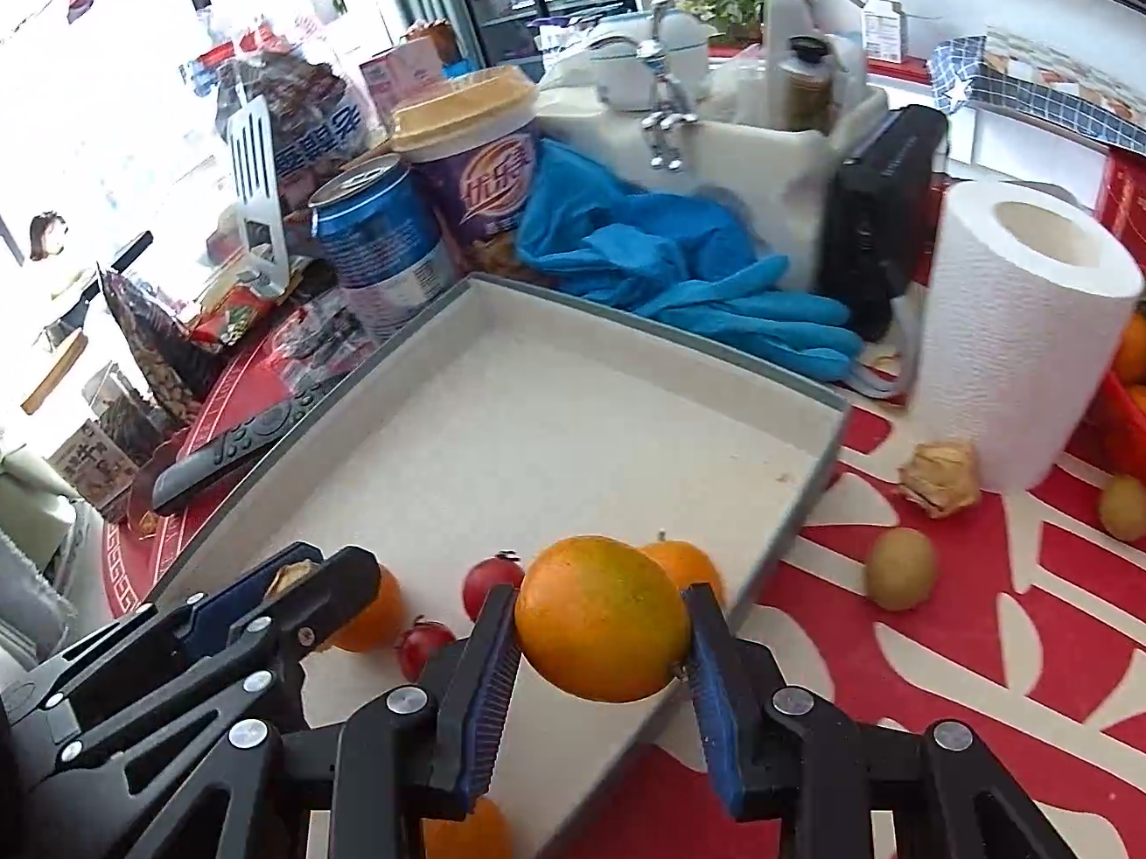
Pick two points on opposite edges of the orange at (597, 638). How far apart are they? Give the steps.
Physical span ≈ 3.2 cm
Edges: (578, 697), (629, 545)
Span in the image = sqrt((629 - 578)^2 + (697 - 545)^2) = 160 px
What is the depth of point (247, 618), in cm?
11.4
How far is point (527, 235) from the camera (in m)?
0.26
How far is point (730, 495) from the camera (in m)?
0.20
